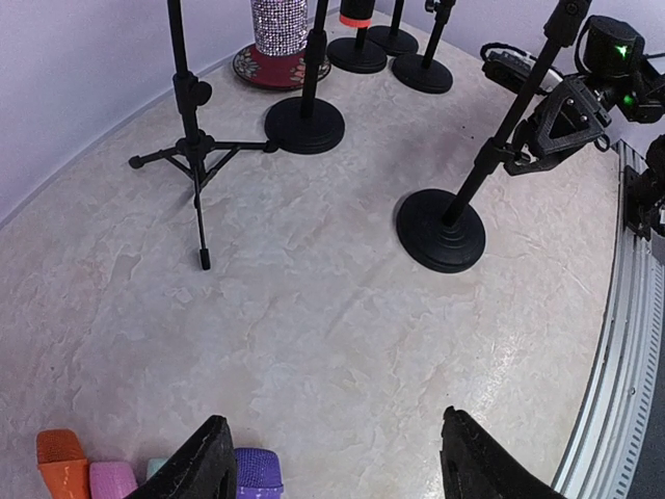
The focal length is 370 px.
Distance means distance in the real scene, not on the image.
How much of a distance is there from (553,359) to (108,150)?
0.625 meters

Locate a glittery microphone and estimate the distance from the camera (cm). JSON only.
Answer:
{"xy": [278, 23], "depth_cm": 20.3}

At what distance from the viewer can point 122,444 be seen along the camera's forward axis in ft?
0.860

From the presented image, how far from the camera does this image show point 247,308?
349mm

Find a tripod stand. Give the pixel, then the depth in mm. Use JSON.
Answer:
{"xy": [197, 156], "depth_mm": 347}

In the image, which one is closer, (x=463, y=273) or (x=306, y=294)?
(x=306, y=294)

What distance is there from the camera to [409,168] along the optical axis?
476 millimetres

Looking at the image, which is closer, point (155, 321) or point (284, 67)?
point (155, 321)

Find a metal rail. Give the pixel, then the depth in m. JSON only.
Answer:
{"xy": [623, 343], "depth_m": 0.383}

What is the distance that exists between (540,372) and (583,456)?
12.0 centimetres

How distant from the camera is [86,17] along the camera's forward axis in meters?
0.314

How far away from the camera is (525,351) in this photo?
0.364 metres

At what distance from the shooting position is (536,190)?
0.499 m

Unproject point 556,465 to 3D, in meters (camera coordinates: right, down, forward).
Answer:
(0.241, 0.233, 0.299)

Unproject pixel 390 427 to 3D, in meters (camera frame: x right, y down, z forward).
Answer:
(0.052, 0.163, 0.308)

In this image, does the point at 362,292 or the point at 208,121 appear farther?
the point at 208,121

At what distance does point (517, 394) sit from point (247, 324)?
290 mm

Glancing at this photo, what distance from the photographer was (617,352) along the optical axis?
0.375 metres

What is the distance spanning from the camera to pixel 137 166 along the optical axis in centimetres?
41.0

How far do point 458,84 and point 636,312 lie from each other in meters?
0.502
